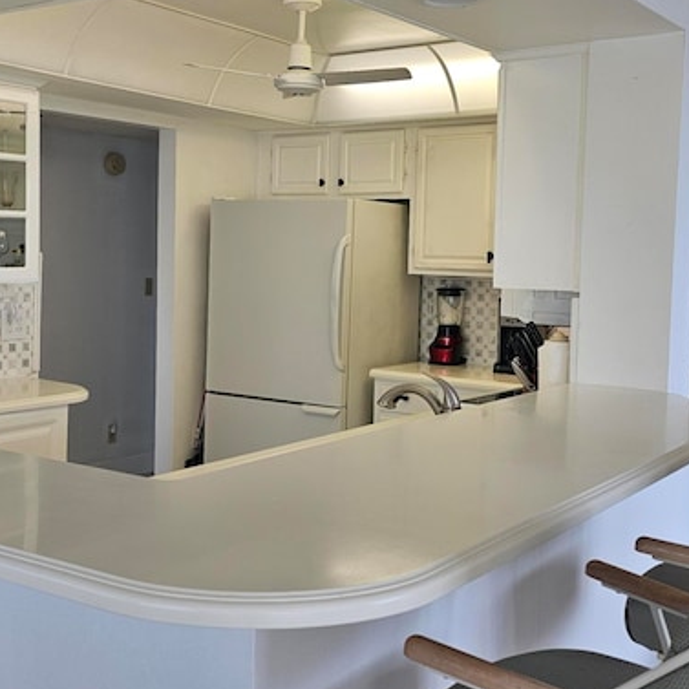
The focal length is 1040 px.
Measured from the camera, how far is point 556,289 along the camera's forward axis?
10.5 ft

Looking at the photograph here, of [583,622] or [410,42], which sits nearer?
[583,622]

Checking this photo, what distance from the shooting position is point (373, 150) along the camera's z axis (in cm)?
503

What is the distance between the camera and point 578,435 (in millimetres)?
2313

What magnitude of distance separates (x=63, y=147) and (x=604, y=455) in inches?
171

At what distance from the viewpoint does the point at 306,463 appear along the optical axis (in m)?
1.99

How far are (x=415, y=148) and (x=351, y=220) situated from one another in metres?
0.50

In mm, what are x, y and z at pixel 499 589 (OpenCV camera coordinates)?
(309, 489, 2128)

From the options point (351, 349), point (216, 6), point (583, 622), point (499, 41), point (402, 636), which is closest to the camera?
point (402, 636)

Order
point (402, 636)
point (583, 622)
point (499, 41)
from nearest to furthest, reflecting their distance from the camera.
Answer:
point (402, 636) → point (583, 622) → point (499, 41)

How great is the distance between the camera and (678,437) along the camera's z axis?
7.58 ft

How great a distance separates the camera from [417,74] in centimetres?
463

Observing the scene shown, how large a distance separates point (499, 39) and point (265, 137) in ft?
8.36

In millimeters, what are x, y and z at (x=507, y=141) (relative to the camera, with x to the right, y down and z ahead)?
(501, -629, 3241)

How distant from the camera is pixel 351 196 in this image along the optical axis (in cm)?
514

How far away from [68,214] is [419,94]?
2.24m

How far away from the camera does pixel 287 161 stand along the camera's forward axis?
531cm

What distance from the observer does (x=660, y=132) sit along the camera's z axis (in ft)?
9.67

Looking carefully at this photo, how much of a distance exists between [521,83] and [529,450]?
56.7 inches

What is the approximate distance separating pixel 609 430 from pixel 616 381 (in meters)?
0.75

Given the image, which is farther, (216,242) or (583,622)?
(216,242)

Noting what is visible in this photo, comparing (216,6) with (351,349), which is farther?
(351,349)

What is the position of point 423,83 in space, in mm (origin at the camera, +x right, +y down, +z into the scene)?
(349, -1165, 4633)
